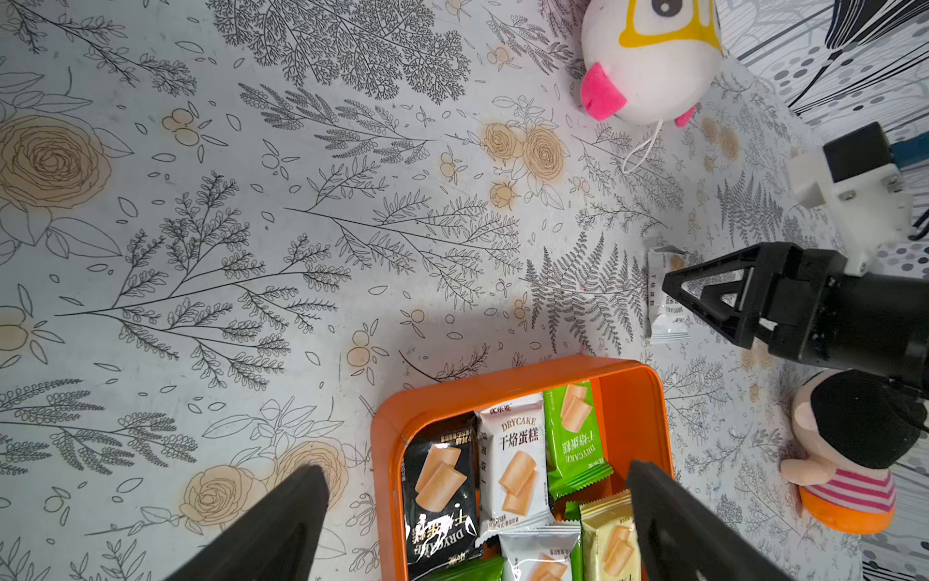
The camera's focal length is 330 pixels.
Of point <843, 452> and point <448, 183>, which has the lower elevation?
point <448, 183>
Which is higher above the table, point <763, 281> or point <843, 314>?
point <843, 314>
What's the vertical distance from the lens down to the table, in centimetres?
20.5
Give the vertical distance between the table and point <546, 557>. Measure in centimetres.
3.7
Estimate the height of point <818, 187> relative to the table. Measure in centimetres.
11.6
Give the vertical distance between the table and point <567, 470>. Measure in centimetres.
1.9
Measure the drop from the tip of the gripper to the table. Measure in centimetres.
11.6
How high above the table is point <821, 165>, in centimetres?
11.8
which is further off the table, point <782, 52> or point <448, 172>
point <782, 52>
